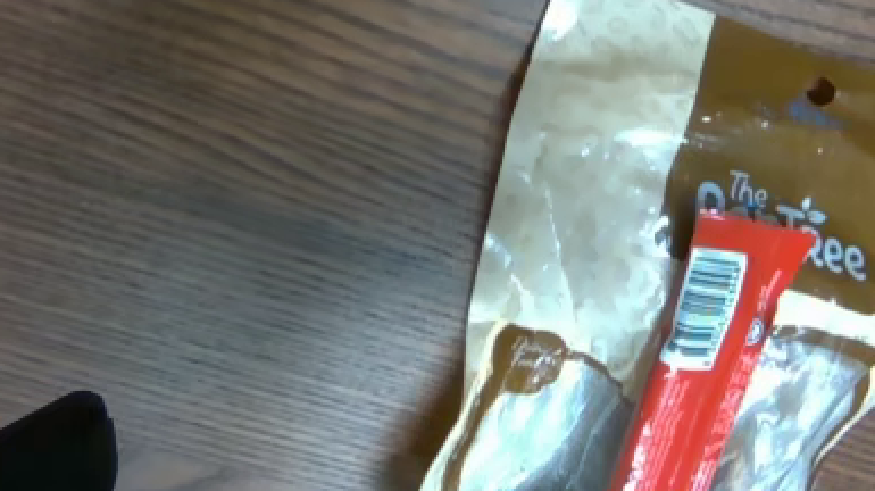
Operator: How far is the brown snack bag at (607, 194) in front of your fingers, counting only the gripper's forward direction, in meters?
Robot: about 0.109 meters
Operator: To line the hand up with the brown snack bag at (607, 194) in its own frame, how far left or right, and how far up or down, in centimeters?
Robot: right: 3.2 centimeters / down: 2.2 centimeters
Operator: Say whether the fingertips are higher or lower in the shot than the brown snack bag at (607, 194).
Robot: lower
